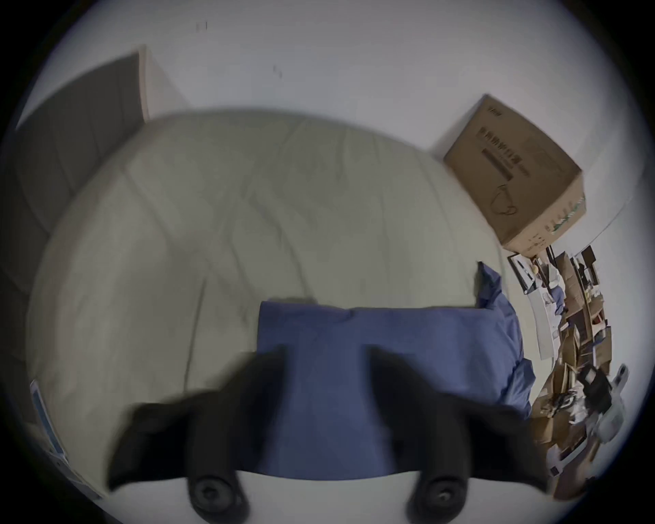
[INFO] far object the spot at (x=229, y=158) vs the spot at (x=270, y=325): the spot at (x=229, y=158)
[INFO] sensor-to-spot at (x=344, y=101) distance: 60.9 centimetres
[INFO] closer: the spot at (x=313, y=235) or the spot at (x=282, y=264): the spot at (x=282, y=264)
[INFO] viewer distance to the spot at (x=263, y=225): 28.2 centimetres
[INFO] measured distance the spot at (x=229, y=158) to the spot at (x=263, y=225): 20.8 centimetres
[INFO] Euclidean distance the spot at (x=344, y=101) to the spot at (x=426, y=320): 82.3 centimetres
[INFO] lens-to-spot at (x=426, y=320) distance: 28.1 centimetres
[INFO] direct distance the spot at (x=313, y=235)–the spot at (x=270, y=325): 15.2 centimetres
